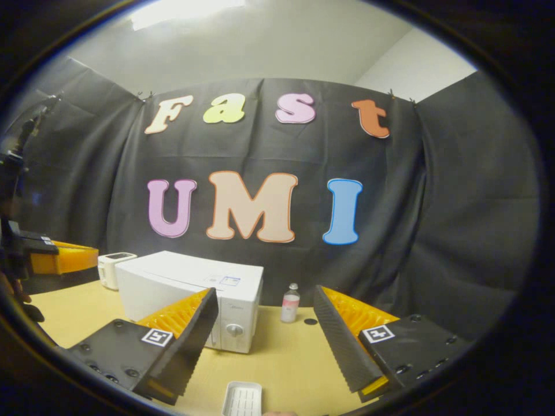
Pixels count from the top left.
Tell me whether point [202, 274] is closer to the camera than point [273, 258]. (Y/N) Y
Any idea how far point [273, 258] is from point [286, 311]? around 25.3 cm
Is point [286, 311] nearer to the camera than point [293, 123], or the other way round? point [286, 311]
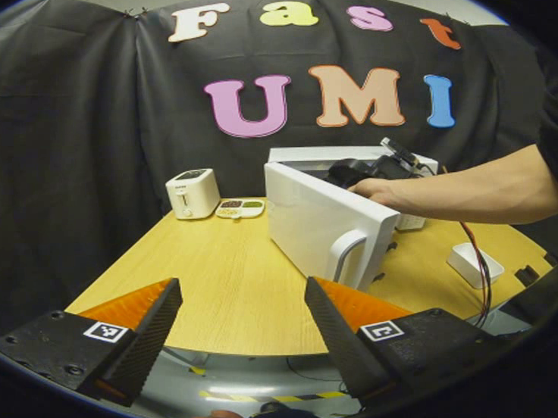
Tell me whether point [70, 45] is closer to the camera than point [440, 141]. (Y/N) Y
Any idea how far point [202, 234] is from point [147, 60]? around 80.5 cm
